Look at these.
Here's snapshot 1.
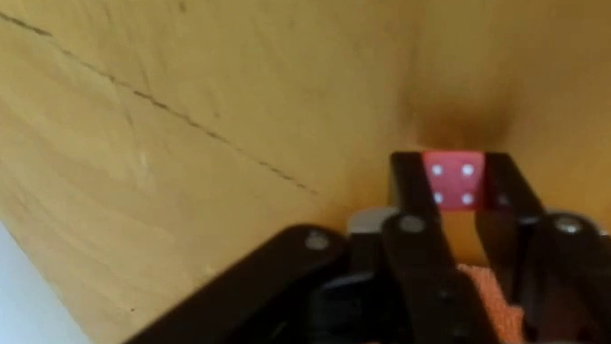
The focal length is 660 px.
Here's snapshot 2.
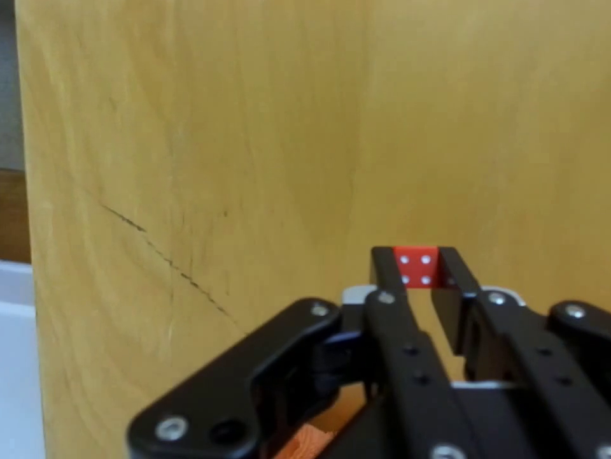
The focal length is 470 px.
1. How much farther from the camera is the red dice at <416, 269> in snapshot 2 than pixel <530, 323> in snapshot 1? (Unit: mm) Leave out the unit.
28
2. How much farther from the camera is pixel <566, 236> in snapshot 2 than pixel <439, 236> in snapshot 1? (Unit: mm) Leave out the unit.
68
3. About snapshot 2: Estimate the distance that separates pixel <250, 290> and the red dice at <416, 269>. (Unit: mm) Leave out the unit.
85
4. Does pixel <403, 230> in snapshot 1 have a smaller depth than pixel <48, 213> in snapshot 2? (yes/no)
yes
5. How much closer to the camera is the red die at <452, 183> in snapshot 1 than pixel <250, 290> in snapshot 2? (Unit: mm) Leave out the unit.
51
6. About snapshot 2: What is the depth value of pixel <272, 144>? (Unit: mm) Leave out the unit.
197
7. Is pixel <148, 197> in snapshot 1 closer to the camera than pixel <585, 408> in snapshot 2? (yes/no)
no
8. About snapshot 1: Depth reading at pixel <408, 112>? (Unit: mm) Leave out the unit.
168
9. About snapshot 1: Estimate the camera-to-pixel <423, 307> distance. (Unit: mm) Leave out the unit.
95
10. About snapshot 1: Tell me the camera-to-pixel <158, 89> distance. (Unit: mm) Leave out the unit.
176
